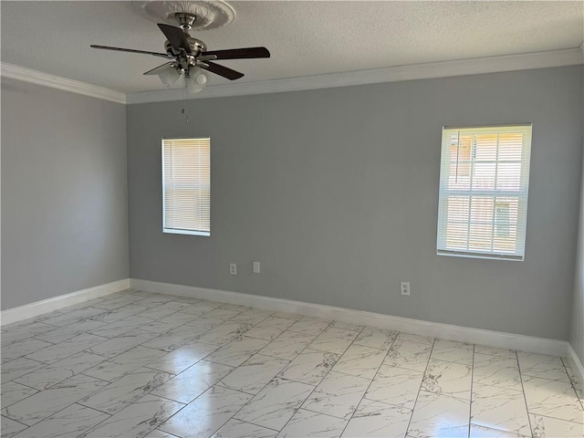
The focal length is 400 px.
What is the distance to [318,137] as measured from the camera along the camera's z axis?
4.23 m

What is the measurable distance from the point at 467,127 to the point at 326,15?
176cm

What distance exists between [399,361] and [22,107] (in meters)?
4.35

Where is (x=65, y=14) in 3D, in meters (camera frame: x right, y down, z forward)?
(-1.48, -1.34, 2.63)

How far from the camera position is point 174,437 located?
7.52 feet

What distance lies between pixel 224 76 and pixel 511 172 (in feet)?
8.39

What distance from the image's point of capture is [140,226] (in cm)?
532

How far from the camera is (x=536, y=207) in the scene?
11.2 feet

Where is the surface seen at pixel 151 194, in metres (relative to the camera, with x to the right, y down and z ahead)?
(-1.81, -0.31, 5.22)

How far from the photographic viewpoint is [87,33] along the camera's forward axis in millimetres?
2959

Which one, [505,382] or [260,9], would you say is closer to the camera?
[260,9]

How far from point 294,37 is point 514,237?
2.52m

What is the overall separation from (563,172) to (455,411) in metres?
2.13

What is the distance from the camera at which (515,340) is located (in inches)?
140

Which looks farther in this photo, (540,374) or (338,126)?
(338,126)

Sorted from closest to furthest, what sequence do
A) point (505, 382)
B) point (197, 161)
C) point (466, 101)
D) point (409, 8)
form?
point (409, 8), point (505, 382), point (466, 101), point (197, 161)

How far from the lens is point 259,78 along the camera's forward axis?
13.9 feet

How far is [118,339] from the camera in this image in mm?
3707

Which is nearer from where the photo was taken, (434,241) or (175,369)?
(175,369)

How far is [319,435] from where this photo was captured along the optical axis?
2.33m

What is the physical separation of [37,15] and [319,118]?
252 cm

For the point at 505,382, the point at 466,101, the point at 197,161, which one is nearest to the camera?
the point at 505,382

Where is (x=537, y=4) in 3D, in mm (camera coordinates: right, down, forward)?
(1476, -1289, 2418)
